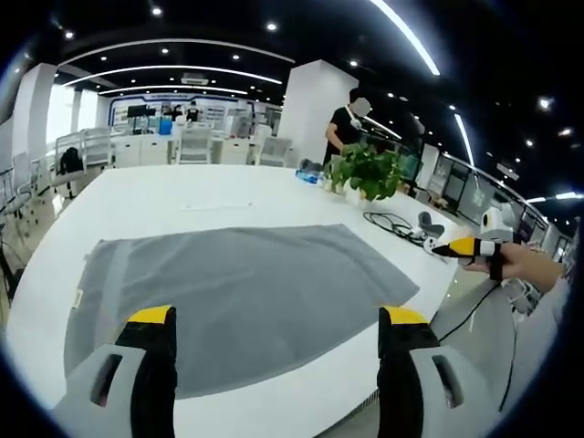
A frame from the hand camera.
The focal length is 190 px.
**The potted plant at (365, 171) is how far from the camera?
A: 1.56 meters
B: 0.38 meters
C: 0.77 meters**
C

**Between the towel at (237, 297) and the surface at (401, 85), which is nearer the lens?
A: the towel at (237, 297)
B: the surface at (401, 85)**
A

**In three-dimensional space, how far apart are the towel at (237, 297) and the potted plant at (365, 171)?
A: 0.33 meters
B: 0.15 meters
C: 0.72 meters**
C

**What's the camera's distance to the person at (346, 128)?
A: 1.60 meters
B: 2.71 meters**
A

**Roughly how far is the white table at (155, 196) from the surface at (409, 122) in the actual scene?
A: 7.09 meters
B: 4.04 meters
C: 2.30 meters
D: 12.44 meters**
C

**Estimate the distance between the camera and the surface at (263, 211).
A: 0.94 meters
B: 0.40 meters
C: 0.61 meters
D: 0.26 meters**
C

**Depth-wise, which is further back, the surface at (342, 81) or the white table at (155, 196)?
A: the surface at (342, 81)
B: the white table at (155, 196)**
A

